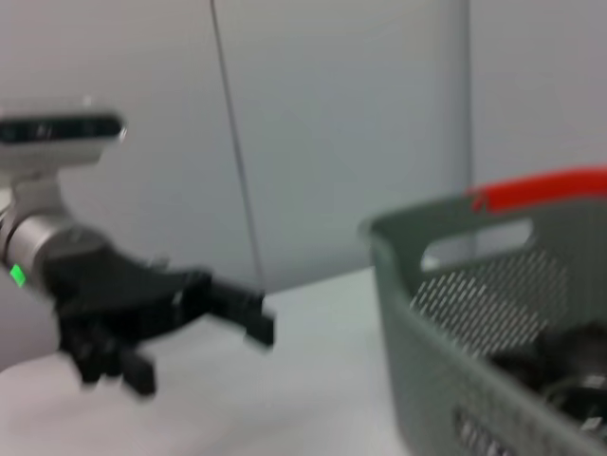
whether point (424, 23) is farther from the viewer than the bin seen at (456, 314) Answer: yes
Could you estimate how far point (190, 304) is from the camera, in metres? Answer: 0.386 m
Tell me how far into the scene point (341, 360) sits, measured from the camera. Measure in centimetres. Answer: 60.5 cm
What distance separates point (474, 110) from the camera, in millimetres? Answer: 802 mm
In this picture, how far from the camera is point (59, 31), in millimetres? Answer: 655 mm
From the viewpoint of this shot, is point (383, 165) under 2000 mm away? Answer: yes
